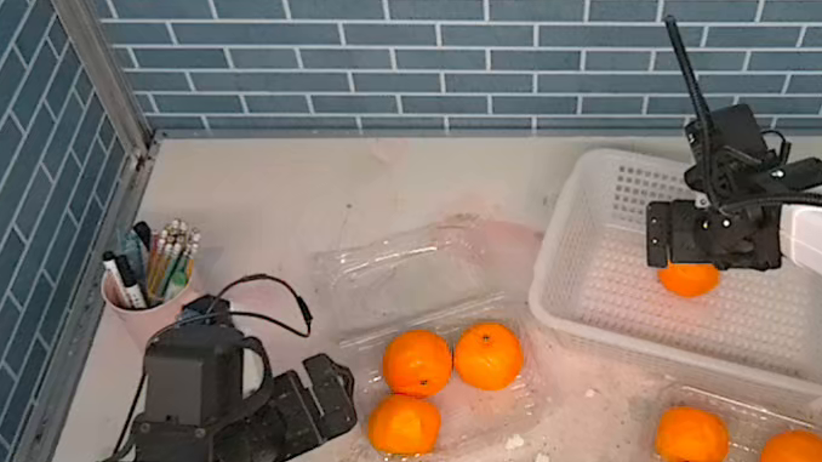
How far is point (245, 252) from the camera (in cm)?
110.0
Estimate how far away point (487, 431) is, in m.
0.95
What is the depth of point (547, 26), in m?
1.13
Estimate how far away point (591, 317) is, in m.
1.04
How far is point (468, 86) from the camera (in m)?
1.21
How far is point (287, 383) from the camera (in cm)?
70.5
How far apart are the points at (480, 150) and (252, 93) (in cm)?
32.1
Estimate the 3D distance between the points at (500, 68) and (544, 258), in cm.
32.0
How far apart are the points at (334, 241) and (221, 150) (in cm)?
24.2
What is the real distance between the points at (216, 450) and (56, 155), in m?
0.61
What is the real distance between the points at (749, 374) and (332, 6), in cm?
65.9
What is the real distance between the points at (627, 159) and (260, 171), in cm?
49.8
